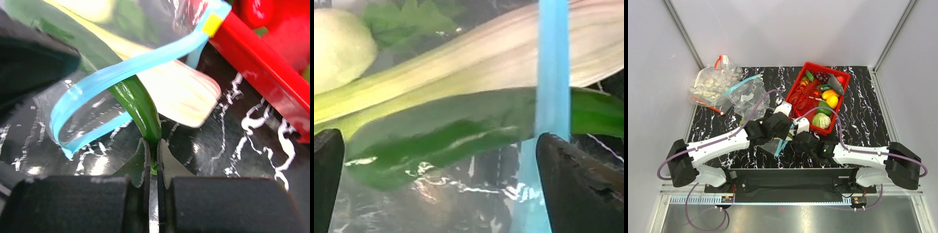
What's the z-distance of the spot at [333, 69] from the camera? (in cm) No need to be exact. Just the number.
25
How far apart are the spot at [584, 74] and the spot at [599, 182] in real space, point to point? (in cm) No need to be exact. Just the number.
16
What is the depth value of the spot at [587, 144]? (in cm) No need to be exact. Just the number.
29
Nearer to camera: the spot at [315, 154], or the spot at [584, 74]?
spot at [315, 154]
Quick one: depth of the spot at [326, 188]? (in cm) No need to be exact. Just the number.
13
what is distance of the spot at [318, 224] to the camera
(in cm) No need to be exact. Just the number.
12
What depth would a depth sensor at the camera report for the spot at [599, 182]? (in cm) No need to be exact. Just the number.
10
How far from the spot at [315, 154] is the spot at [587, 144]? (in cm) No need to be exact. Just the number.
21
